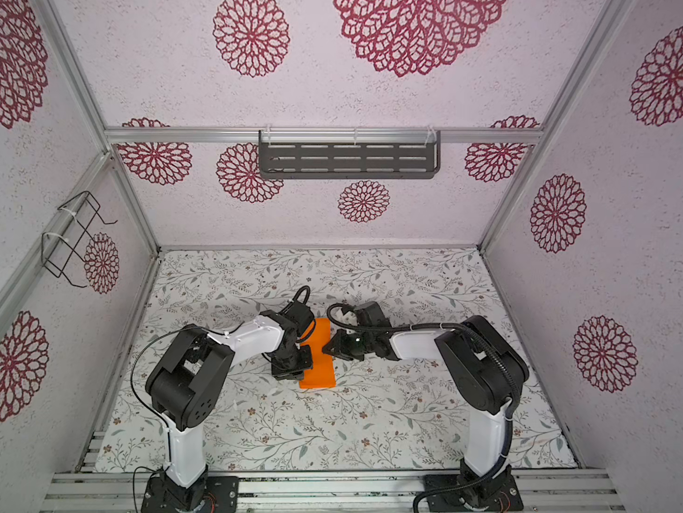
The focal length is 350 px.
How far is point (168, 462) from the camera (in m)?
0.612
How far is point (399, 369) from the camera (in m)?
0.947
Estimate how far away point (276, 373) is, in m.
0.850
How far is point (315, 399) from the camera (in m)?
0.893
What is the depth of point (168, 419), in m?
0.534
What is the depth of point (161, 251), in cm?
126.7
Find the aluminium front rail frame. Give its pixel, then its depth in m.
(71, 494), 0.767 m
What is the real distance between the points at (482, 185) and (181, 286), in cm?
101.2
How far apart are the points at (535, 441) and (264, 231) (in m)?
0.978
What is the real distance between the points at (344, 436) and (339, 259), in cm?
59.0
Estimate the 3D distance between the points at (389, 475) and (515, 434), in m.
0.330
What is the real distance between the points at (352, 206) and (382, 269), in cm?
23.4
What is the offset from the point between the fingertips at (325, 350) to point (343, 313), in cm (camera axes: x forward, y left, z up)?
-2.9, -4.8, 10.8
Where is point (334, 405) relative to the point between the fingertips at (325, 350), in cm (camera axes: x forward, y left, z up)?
-9.8, -1.7, -11.8
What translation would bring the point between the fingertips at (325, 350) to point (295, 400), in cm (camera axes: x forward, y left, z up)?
-9.0, 8.1, -10.8
